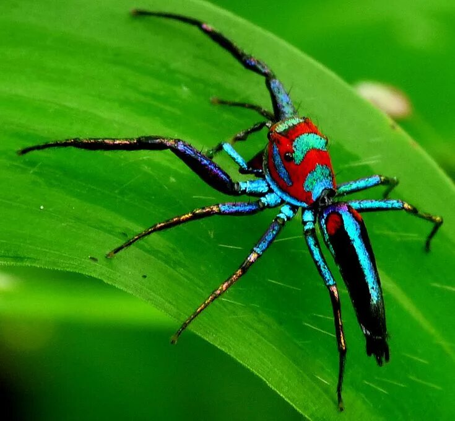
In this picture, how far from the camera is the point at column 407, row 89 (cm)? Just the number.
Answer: 2.9
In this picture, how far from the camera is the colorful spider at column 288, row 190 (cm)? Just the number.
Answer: 2.2
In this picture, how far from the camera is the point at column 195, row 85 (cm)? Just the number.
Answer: 2.1
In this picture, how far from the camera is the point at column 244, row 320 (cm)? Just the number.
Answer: 1.9
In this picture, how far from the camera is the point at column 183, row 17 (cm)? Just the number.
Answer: 2.2
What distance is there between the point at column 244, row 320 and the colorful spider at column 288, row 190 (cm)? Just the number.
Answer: 0.5
